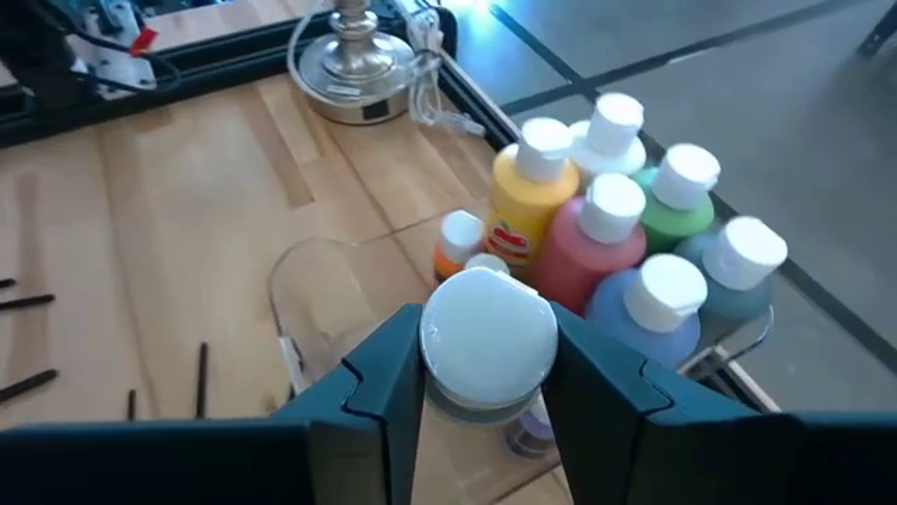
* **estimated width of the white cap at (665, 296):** 2.7cm.
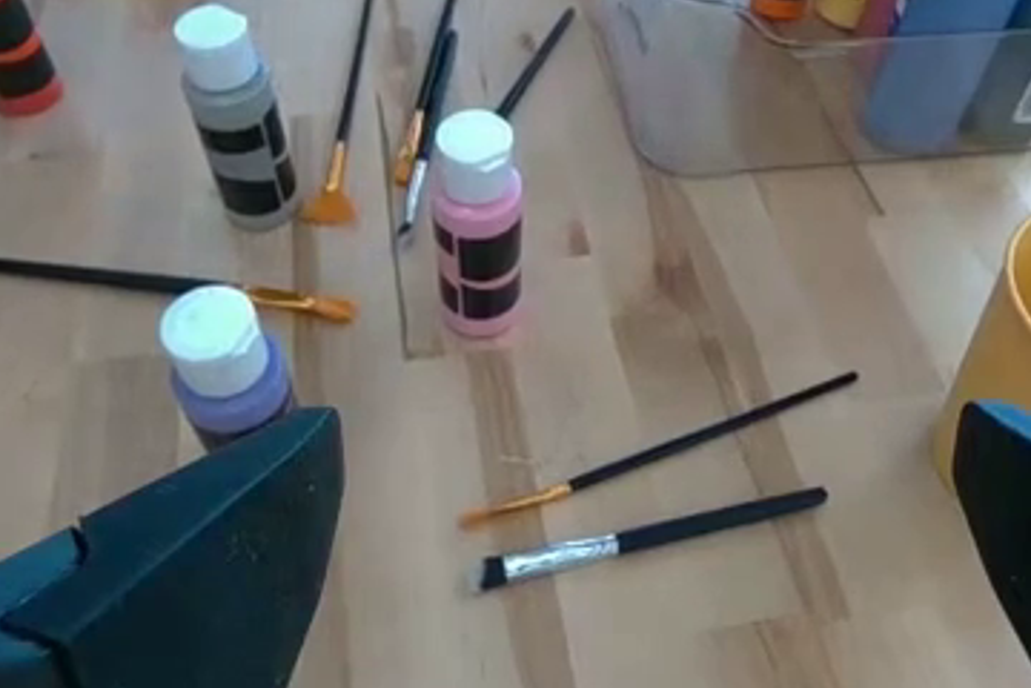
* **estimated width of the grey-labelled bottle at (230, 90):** 3.1cm.
